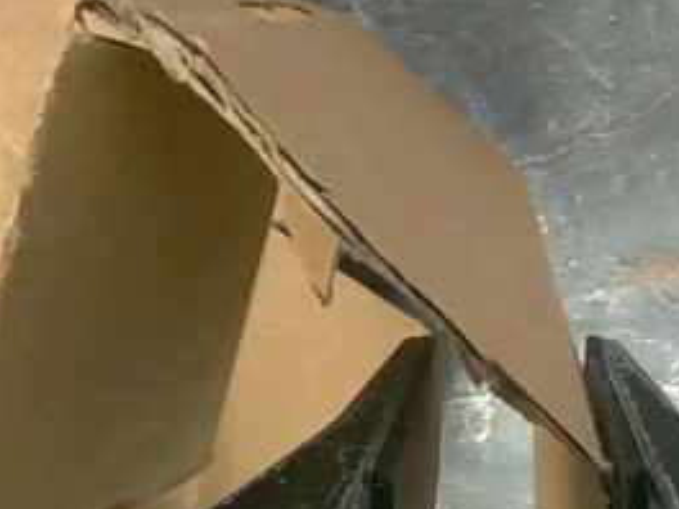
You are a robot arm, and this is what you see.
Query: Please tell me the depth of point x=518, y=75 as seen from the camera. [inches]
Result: In this image, the depth of point x=518, y=75 is roughly 10.6 inches.
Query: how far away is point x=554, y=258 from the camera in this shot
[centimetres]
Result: The range from the camera to point x=554, y=258 is 28.1 centimetres.
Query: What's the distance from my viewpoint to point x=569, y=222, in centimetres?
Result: Seen from the camera, point x=569, y=222 lies at a depth of 27.7 centimetres.
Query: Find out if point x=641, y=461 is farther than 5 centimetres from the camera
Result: yep
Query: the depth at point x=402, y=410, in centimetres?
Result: Point x=402, y=410 appears at a camera distance of 11.5 centimetres.
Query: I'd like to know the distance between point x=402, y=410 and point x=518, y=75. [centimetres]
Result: Going straight from point x=402, y=410 to point x=518, y=75 covers 17.3 centimetres.
